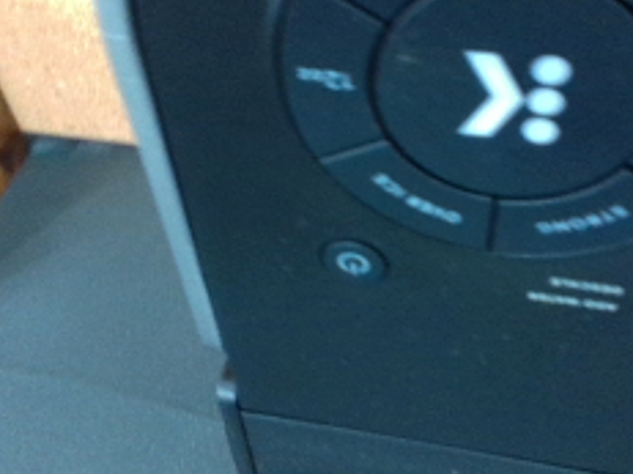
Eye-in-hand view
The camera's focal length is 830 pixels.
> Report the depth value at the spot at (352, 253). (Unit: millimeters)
About 147 millimeters.
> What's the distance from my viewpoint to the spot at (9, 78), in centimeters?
About 58.8 centimeters.
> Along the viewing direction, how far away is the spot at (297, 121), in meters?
About 0.125 meters.
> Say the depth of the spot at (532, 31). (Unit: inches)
About 4.1 inches.
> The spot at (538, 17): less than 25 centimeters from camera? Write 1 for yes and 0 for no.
1
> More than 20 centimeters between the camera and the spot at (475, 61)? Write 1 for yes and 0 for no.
0
